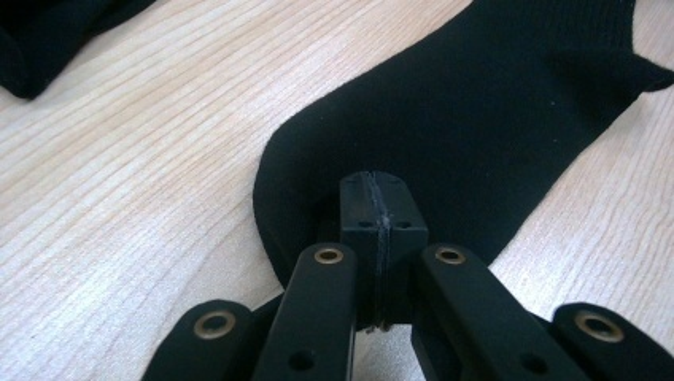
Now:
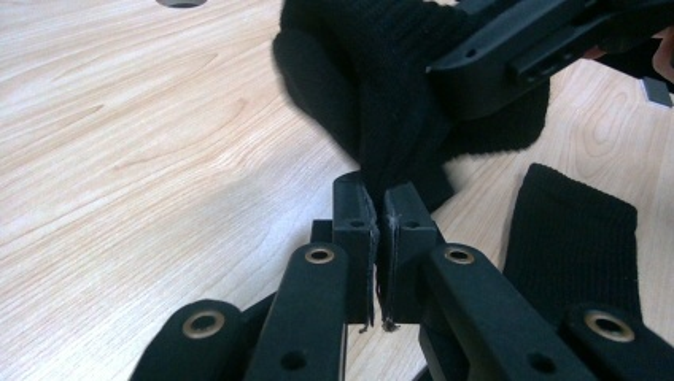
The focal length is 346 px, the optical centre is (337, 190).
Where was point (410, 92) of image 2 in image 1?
moved
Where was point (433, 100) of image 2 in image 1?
moved
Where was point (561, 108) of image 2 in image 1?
out of view
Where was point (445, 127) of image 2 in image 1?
moved
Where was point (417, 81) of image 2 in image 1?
moved
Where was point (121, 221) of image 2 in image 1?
out of view
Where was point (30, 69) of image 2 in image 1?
out of view
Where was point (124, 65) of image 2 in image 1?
out of view
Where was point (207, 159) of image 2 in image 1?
out of view
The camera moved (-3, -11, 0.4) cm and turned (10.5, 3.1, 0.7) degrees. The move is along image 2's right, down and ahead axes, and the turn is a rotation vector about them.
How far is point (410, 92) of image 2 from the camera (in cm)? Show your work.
Match in image 1: it moved, so can't triangulate
Depth by eye ~ 10.0 cm
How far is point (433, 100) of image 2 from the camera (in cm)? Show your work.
Match in image 1: it moved, so can't triangulate
Depth by eye ~ 10.3 cm
